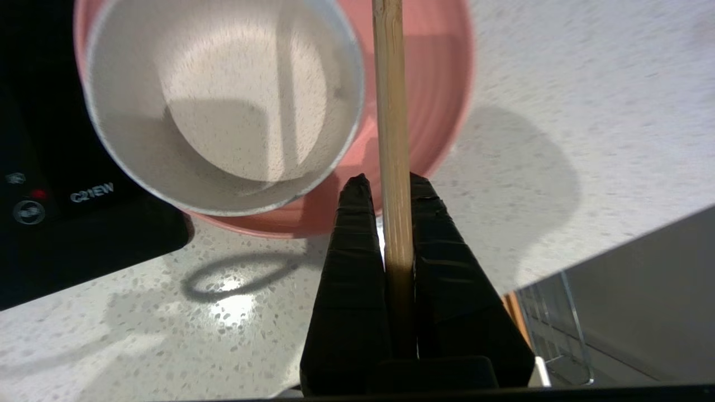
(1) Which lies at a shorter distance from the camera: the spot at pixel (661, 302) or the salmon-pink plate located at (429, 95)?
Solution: salmon-pink plate located at (429, 95)
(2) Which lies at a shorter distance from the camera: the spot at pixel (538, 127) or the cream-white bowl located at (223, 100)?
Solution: cream-white bowl located at (223, 100)
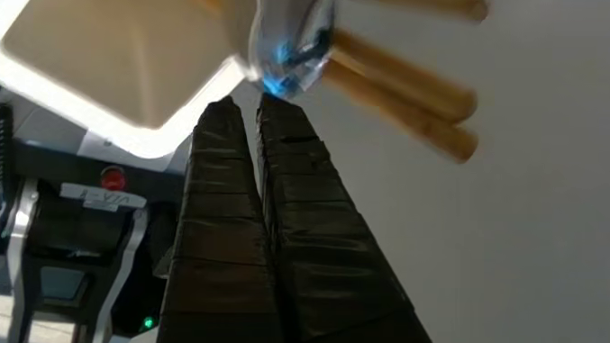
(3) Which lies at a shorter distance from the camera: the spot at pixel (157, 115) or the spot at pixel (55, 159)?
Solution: spot at pixel (157, 115)
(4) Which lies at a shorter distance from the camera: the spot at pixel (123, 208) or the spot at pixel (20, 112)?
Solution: spot at pixel (20, 112)
